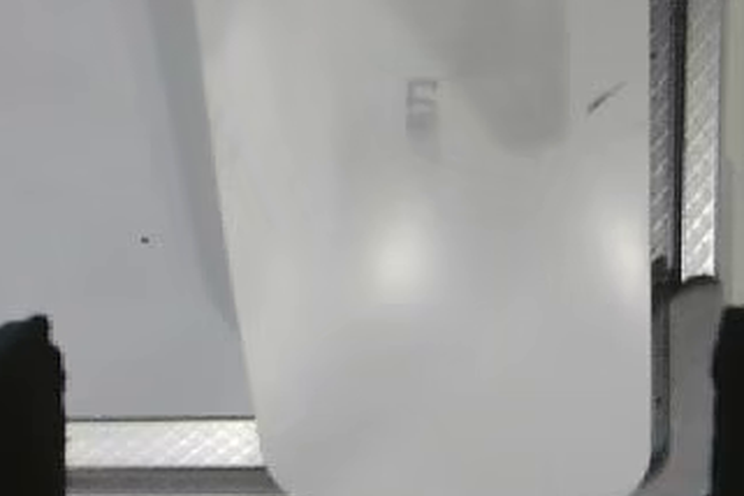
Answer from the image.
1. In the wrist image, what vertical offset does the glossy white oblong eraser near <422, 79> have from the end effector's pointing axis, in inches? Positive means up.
0.6
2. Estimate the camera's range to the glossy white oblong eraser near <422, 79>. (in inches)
6.3
